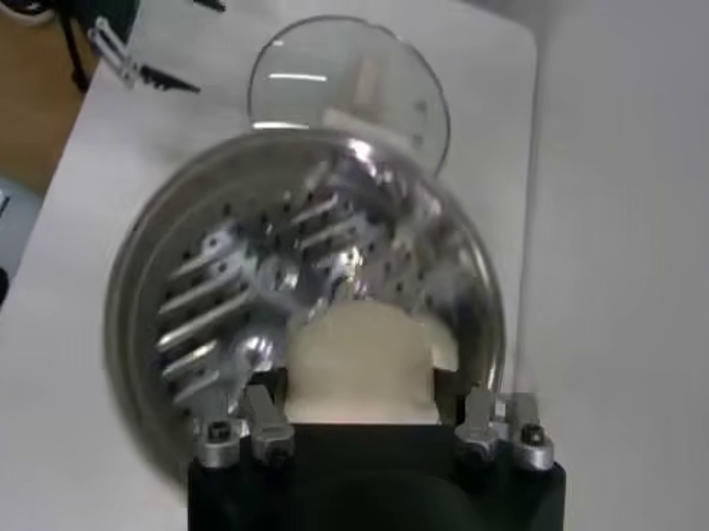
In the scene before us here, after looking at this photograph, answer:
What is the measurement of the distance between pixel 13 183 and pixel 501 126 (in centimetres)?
102.5

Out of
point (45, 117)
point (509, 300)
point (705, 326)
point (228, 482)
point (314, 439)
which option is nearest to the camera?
point (228, 482)

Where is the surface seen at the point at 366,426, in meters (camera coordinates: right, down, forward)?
(0.004, 0.056, 0.163)

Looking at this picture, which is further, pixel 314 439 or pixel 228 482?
pixel 314 439

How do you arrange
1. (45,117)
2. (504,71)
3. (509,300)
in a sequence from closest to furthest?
(509,300) < (504,71) < (45,117)

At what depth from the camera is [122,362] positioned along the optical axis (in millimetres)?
313

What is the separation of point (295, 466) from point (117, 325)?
0.225 meters

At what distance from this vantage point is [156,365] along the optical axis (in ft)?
1.185

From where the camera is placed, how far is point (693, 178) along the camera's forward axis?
44.9cm

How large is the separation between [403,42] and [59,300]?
57.5 cm

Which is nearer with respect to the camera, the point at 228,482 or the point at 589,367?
the point at 228,482

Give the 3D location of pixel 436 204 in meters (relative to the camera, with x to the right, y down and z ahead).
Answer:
(0.070, -0.052, 0.405)

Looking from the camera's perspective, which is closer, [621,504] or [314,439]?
[314,439]

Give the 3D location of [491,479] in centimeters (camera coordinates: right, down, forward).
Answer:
(4.1, 6.3, 14.0)

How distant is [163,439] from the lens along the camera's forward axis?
13.00 inches

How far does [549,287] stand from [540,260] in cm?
4.8

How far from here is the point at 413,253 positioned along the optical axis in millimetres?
455

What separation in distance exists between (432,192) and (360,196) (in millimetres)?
72

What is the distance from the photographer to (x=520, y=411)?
0.550 feet

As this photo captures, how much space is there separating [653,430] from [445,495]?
1.285 feet

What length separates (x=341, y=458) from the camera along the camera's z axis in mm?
145

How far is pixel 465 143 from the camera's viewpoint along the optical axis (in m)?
0.689

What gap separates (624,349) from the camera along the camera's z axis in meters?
0.477
